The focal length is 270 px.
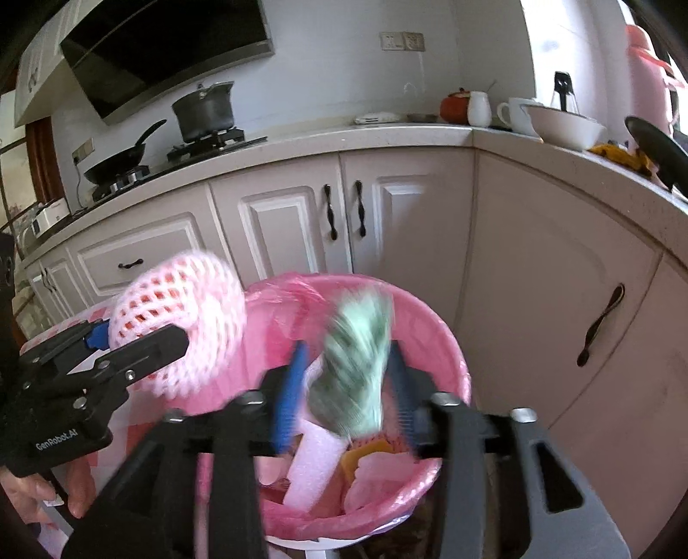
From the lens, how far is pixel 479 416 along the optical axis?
0.066 metres

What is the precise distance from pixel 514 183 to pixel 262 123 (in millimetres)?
956

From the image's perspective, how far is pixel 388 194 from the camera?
1.754ft

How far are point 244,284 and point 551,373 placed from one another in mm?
699

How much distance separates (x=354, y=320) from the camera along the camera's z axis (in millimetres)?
111

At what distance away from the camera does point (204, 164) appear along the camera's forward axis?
0.456 meters

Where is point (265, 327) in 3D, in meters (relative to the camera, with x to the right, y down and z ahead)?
(-0.089, 0.049, 0.281)

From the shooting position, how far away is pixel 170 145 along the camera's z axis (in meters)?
0.893

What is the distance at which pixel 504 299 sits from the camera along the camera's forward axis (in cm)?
45.6

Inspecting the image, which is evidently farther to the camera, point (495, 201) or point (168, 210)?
point (168, 210)

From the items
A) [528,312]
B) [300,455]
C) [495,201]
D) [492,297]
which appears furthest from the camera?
[492,297]

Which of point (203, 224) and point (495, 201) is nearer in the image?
point (495, 201)

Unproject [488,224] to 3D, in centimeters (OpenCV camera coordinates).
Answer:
(29.8, -12.4, 49.0)

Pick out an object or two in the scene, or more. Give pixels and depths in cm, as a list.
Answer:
- orange scrap (366, 452): 21.0 cm
- green cloth (355, 366): 10.6 cm

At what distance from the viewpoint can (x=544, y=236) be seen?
30.8 cm

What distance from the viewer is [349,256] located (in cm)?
62.2

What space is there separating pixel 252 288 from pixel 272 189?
0.337 meters

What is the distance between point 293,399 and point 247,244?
0.577 metres
